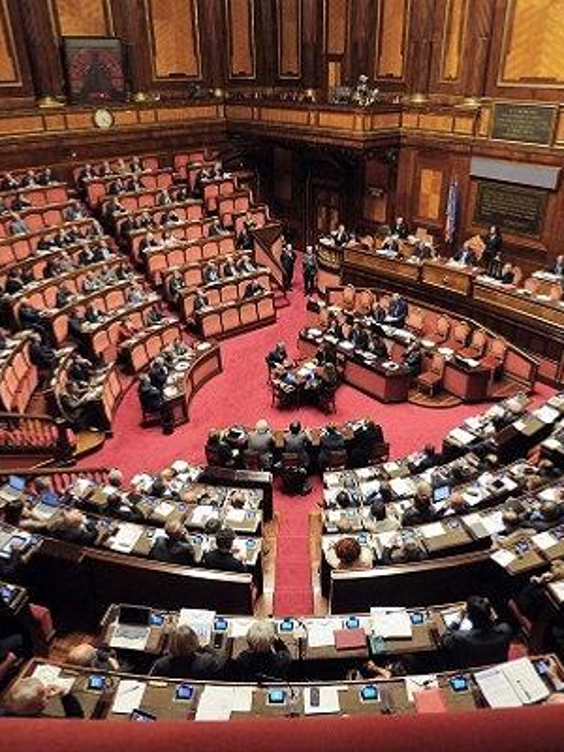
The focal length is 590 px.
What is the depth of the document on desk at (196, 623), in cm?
451.2
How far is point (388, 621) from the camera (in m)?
4.547
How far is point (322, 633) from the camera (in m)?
4.473
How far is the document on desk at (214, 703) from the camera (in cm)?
376.7
